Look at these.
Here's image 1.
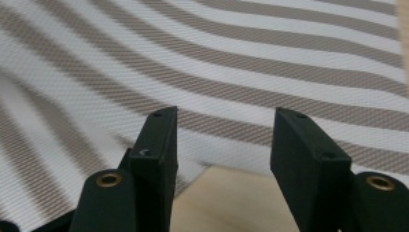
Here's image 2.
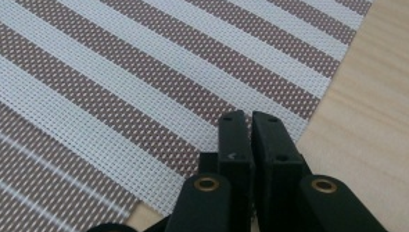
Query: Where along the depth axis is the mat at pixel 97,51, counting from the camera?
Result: 5.3 inches
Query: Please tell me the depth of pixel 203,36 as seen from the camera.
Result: 5.5 inches
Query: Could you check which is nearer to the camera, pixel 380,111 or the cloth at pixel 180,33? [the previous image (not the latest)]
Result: Pixel 380,111
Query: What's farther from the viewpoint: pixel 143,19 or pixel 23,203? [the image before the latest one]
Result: Pixel 143,19
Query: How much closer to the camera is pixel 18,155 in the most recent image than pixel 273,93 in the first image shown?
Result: 2.2 inches
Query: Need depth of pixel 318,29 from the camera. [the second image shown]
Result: 5.7 inches
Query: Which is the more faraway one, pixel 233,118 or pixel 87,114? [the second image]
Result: Pixel 87,114
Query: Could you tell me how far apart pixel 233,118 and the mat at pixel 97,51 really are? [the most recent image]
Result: 3.0 inches
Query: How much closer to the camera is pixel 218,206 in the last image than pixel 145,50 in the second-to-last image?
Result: 4.9 inches
